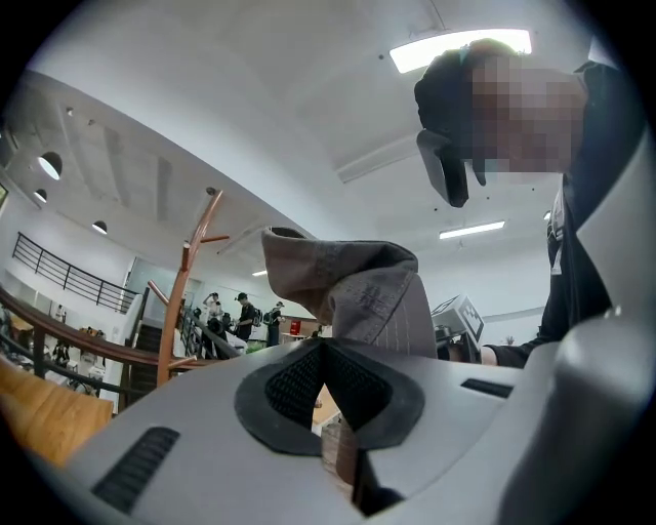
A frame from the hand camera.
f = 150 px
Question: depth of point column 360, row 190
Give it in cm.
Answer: 212.1 cm

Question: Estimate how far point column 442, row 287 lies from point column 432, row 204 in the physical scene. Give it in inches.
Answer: 68.0 in

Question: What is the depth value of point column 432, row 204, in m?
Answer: 2.113 m

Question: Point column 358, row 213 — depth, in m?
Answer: 2.187 m

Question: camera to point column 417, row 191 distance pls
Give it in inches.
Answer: 77.2 in

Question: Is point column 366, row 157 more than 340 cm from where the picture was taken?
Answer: No

